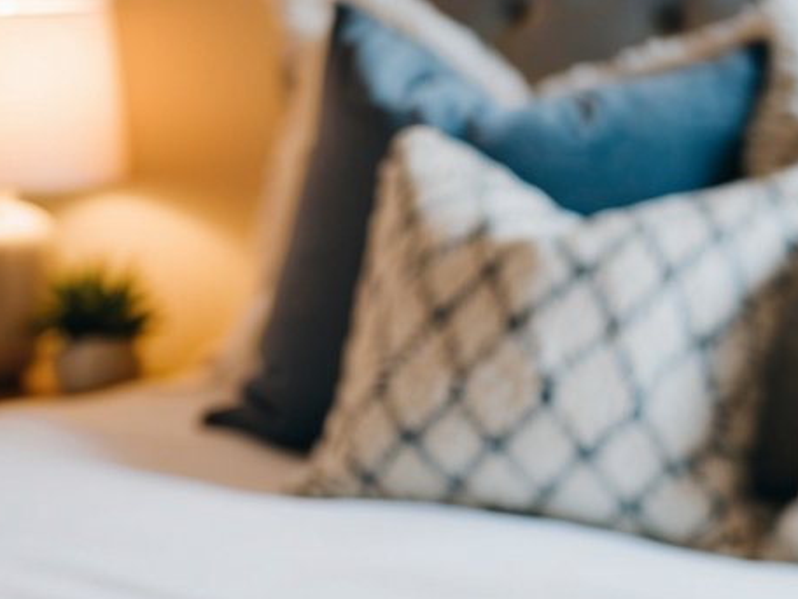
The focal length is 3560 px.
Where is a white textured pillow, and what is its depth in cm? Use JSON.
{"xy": [443, 37], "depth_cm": 397.8}
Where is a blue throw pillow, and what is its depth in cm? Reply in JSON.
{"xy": [524, 140], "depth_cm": 369.5}
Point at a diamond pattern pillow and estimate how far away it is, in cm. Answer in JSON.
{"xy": [562, 345], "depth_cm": 350.0}
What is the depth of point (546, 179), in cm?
367.7
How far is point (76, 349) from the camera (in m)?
4.510
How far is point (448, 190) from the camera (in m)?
3.617
